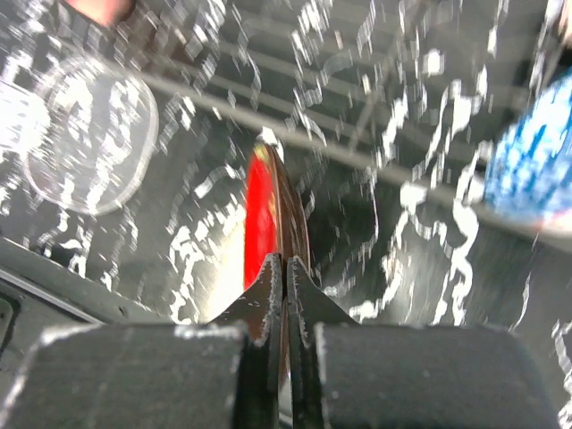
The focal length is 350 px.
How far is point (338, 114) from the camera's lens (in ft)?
0.989

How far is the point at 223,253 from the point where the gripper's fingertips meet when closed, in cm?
17.7

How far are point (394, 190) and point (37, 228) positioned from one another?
0.360 meters

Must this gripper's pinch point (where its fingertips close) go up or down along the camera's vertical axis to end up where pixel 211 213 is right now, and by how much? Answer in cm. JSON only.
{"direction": "up", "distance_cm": 2.4}

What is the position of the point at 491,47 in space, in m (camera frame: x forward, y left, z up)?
(0.277, -0.162, 0.137)

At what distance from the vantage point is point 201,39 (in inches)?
13.22

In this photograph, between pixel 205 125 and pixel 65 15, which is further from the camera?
pixel 65 15

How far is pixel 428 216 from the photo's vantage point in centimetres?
27.9

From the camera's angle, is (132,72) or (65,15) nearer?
(132,72)

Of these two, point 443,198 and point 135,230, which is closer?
point 443,198

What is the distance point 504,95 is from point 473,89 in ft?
0.077

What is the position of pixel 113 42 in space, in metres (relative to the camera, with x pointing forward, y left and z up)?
(0.358, 0.182, 0.182)

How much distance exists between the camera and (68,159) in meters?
0.361

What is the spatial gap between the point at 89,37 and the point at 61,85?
6.0 cm

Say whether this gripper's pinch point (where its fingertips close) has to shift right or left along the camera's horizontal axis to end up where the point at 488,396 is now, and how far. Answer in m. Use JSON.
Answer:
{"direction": "right", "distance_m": 0.019}

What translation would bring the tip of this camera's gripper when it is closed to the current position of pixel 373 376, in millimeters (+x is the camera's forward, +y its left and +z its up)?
(-117, -9, 5)

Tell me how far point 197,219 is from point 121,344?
29.9 centimetres

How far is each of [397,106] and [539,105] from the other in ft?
0.327

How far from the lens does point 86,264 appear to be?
34.8cm

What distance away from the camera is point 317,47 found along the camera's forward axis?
0.309m

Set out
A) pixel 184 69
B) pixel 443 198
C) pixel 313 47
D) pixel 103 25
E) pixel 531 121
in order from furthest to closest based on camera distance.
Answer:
1. pixel 103 25
2. pixel 184 69
3. pixel 313 47
4. pixel 443 198
5. pixel 531 121

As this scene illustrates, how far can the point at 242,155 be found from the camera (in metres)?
0.318

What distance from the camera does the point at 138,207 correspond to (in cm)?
33.8

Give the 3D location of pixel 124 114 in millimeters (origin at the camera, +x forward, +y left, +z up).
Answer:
(349, 166, 104)

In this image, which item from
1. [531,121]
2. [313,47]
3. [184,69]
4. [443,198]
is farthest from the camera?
[184,69]

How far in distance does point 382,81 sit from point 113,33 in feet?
0.918

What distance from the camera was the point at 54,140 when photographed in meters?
0.366
